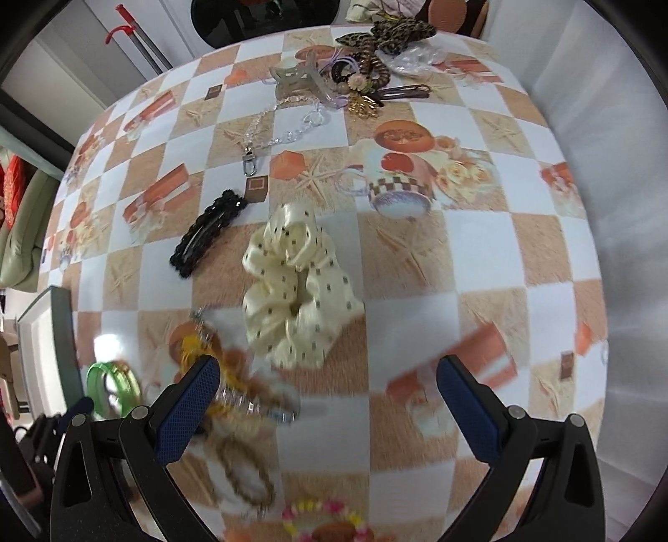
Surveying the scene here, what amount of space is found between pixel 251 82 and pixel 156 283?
24.4 cm

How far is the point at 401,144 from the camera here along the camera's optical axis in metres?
0.189

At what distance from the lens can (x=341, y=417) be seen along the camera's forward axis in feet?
0.523

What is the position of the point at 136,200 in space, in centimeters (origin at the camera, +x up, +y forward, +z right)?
(9.1, 21.0, -20.6)

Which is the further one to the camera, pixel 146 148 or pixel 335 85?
pixel 146 148

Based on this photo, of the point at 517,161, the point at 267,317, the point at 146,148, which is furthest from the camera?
the point at 146,148

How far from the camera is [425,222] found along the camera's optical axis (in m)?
0.176

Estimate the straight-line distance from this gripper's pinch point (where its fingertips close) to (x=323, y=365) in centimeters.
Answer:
4.2

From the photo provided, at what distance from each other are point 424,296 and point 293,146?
162 mm

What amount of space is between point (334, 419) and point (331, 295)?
0.090m

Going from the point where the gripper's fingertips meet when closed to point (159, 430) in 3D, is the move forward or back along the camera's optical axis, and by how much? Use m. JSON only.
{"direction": "back", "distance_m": 0.071}

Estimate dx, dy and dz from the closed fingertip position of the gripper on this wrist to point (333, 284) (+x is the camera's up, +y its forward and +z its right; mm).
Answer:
(37, 10, 2)

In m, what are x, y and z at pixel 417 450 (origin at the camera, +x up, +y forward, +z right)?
(-0.120, 0.149, 0.065)

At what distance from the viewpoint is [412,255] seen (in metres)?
0.173

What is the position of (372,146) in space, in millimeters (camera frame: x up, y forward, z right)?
(116, 191, 37)

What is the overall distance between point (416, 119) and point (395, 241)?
0.129 m

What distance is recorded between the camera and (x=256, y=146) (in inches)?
7.94

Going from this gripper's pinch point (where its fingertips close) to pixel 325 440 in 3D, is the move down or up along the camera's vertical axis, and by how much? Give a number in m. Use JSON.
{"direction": "down", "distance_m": 0.073}

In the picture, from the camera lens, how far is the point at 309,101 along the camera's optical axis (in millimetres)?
206

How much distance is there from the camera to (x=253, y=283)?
0.593 feet

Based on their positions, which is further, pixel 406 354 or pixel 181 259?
pixel 181 259

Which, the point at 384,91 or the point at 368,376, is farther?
the point at 384,91

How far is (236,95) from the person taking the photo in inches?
8.61

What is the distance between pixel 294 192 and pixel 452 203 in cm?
12.5

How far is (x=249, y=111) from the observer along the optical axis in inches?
8.33

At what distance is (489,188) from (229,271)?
0.224 metres

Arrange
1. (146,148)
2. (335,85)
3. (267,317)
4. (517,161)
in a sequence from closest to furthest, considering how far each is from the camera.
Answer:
1. (267,317)
2. (517,161)
3. (335,85)
4. (146,148)
